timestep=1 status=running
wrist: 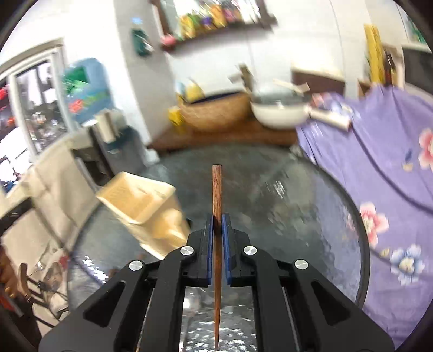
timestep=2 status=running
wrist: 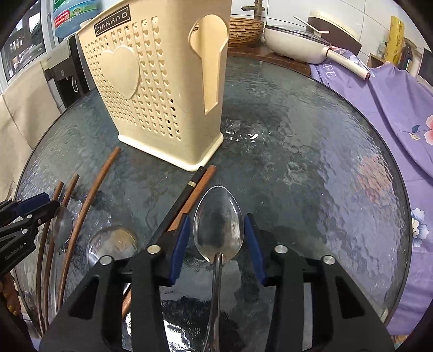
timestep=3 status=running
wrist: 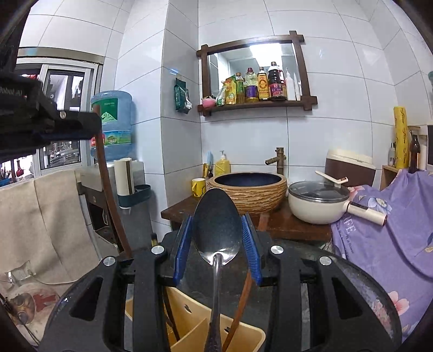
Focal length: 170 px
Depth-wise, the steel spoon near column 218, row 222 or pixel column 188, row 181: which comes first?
The steel spoon near column 218, row 222 sits closer.
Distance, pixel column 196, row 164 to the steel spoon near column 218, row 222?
About 1020 millimetres, straight-line.
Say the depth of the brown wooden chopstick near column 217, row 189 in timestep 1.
I'd estimate 113 millimetres.
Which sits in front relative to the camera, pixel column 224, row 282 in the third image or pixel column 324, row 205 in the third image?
Pretty sure it's pixel column 224, row 282 in the third image.
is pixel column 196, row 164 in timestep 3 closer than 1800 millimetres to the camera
yes
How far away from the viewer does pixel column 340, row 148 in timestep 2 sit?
189 millimetres or so.
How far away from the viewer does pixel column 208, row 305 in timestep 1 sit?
Around 203 millimetres.
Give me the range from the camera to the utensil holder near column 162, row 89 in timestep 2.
The camera is 99 millimetres from the utensil holder near column 162, row 89 in timestep 2.
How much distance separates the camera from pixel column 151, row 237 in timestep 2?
Roughly 124 millimetres from the viewpoint.
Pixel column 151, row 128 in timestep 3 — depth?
Around 838 millimetres.
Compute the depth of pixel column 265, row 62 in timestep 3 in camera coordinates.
About 896 millimetres.
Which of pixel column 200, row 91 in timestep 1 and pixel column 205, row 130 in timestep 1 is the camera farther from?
The farther one is pixel column 200, row 91 in timestep 1.
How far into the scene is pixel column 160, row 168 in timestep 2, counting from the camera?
The depth is 167 millimetres.
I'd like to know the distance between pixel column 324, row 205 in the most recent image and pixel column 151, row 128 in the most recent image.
About 892 millimetres.
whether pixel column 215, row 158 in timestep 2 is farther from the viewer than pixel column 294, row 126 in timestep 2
no
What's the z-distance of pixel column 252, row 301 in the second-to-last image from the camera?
It's about 94 millimetres away.
